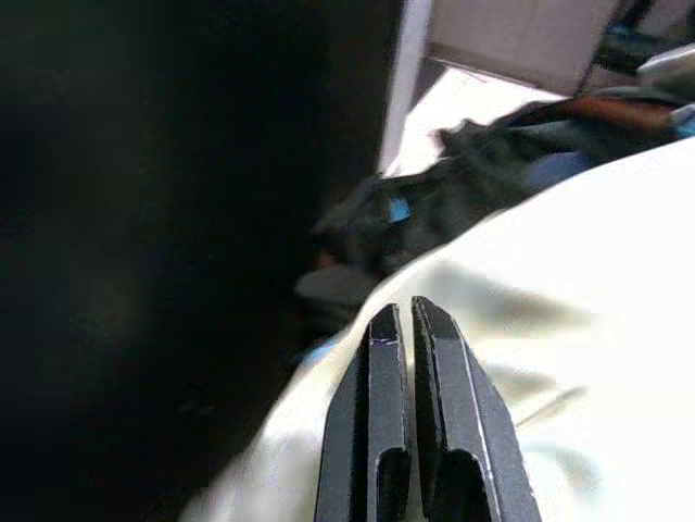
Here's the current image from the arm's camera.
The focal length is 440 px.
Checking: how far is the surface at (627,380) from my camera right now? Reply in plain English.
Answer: The surface at (627,380) has a depth from the camera of 9.4 centimetres.
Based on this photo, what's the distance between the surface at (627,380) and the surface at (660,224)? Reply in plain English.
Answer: The vector from the surface at (627,380) to the surface at (660,224) has a length of 4.7 centimetres.
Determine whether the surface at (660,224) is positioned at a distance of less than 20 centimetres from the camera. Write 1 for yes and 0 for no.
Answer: 1
